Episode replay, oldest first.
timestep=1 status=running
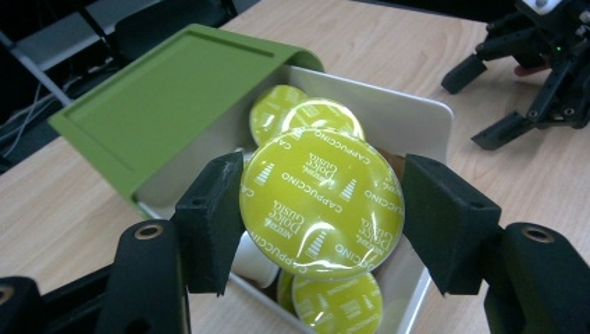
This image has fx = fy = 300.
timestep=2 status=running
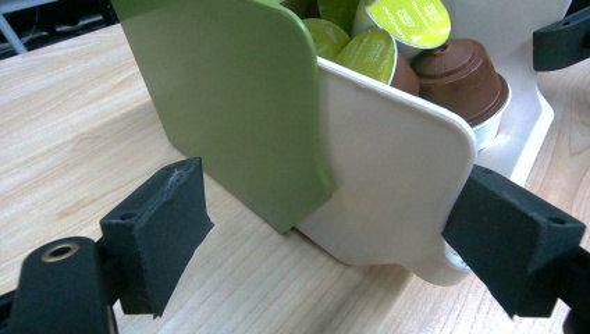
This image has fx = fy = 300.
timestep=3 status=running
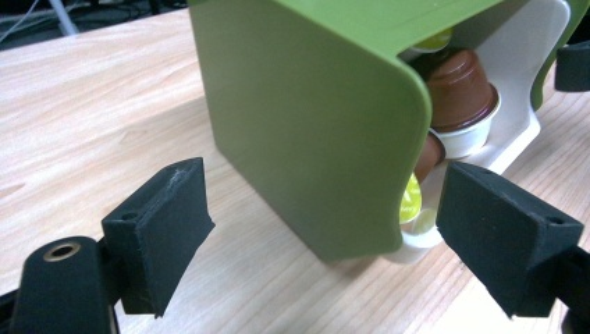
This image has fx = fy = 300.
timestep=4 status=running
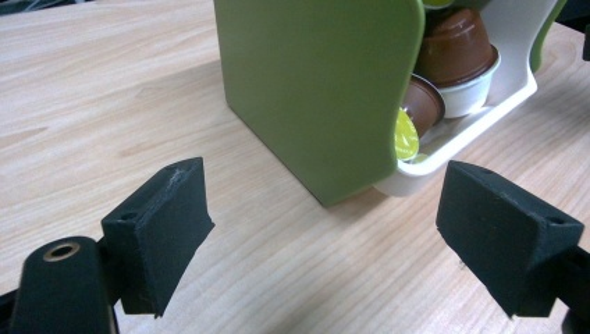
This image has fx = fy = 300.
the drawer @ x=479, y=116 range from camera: 165 mm
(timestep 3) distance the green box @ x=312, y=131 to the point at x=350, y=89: 30 mm
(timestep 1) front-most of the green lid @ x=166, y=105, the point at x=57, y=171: The green lid @ x=166, y=105
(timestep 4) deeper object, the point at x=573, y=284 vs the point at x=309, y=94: The point at x=309, y=94
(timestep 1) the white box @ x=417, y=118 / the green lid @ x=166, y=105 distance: 156 mm
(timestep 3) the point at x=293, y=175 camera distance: 152 mm
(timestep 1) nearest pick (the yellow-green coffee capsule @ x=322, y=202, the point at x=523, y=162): The yellow-green coffee capsule @ x=322, y=202
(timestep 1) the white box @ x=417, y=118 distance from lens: 178 mm
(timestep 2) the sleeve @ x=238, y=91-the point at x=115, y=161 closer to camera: The sleeve @ x=238, y=91
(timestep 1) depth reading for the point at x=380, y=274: 220 mm
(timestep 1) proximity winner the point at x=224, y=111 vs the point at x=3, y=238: The point at x=224, y=111
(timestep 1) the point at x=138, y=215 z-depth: 306 mm
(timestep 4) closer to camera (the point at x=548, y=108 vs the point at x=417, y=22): The point at x=417, y=22
